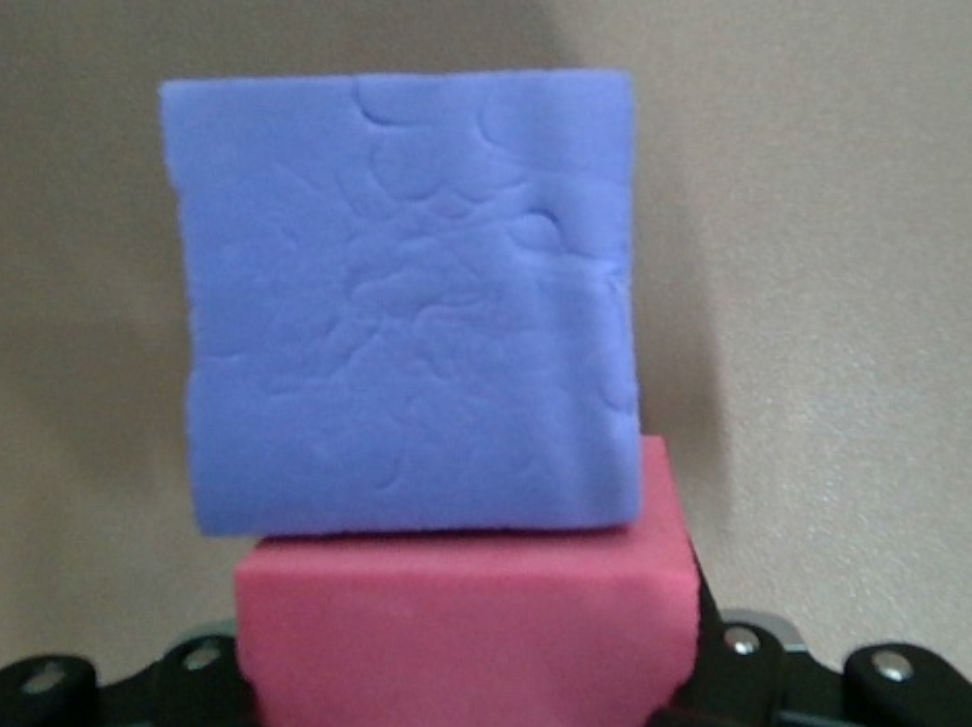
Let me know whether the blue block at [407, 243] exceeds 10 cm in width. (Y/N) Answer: N
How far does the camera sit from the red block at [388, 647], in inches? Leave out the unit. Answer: 4.1
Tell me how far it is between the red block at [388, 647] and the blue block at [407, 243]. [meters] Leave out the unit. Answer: 0.052
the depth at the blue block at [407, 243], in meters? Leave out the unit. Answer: 0.101
